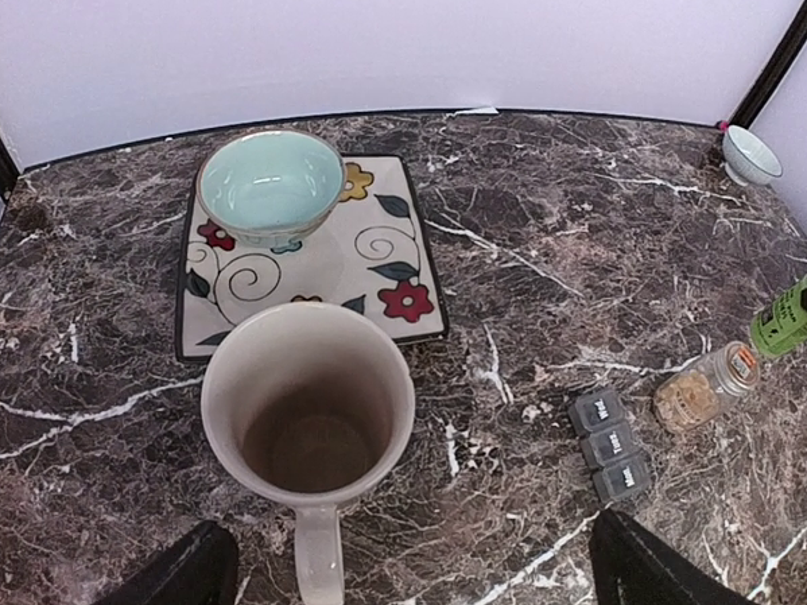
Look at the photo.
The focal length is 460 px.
> Compute the lateral displacement of the green bottle from the center of the fingertips. I need it in cm.
Approximately 34.5 centimetres to the right.
> What distance separates the flowered tile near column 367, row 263 from the camera, in cm?
I'd say 38.7 centimetres.
> Does the extended centerline of the gripper come within 3 centimetres of the flowered tile?
no
> Horizontally speaking, is the pale teal bowl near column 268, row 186 right of the tool tip?
no
> Can you confirm the jaws are lined up with the mug near column 310, row 404 to within 5 centimetres?
no
> Where along the depth axis is the pale teal bowl, counting from the camera, in cm?
37.6 centimetres or so.
